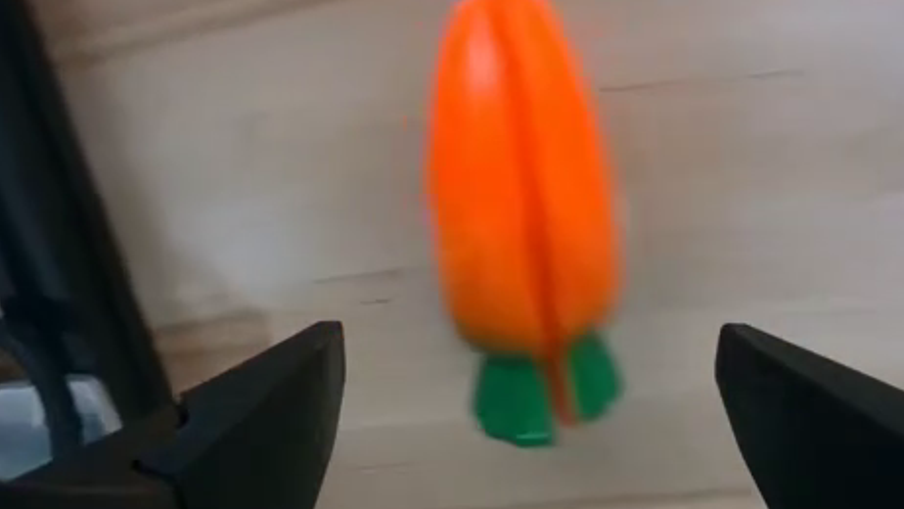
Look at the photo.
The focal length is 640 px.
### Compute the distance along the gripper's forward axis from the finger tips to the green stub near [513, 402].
Still 2.2 cm.

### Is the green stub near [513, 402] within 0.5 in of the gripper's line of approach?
No.

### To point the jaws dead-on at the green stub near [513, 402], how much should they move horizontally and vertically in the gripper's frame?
You'd move 0.2 cm to the left and 2.5 cm down.

